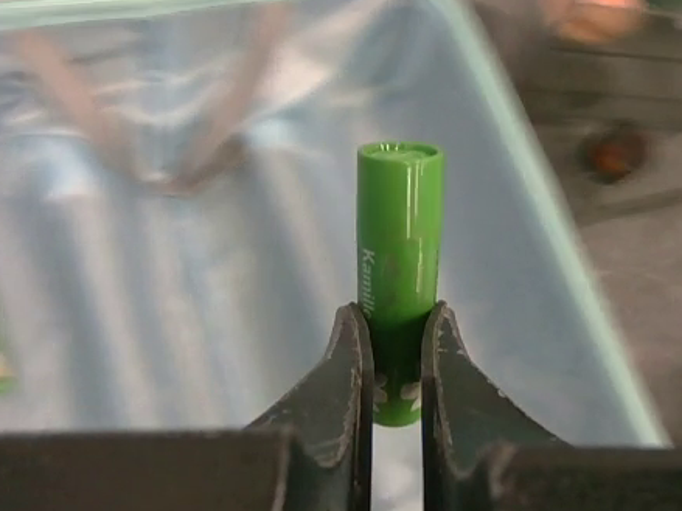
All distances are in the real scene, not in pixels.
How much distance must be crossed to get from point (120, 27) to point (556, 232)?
0.976ft

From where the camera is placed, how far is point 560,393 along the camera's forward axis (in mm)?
391

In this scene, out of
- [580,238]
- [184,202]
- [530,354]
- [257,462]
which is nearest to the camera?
[257,462]

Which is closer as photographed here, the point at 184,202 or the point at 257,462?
the point at 257,462

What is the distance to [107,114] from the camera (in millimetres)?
416

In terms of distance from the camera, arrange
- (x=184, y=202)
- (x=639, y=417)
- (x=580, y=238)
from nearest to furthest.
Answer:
(x=639, y=417) < (x=184, y=202) < (x=580, y=238)

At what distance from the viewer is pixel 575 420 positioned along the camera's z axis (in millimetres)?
383

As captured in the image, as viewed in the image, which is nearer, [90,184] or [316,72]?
[90,184]

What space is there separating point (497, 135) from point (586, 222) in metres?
0.179

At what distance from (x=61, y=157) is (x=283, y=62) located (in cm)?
15.9

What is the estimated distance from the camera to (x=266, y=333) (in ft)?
1.401

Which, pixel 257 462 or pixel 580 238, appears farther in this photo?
pixel 580 238

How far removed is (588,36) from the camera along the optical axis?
42.7cm

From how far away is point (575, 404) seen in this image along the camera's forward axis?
38.2cm

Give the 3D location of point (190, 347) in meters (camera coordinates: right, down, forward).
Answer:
(-0.098, 0.060, 0.414)

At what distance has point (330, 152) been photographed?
0.474 meters

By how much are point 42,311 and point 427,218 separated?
1.125 feet

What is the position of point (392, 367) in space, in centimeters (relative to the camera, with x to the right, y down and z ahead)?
(0.9, 1.9, 10.3)

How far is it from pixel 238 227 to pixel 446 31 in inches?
7.93

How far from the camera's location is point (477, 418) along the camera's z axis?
0.263 feet

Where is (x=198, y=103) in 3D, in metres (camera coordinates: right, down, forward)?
(-0.098, -0.106, 0.434)

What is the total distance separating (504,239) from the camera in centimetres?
40.9

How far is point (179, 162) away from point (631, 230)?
0.391 m
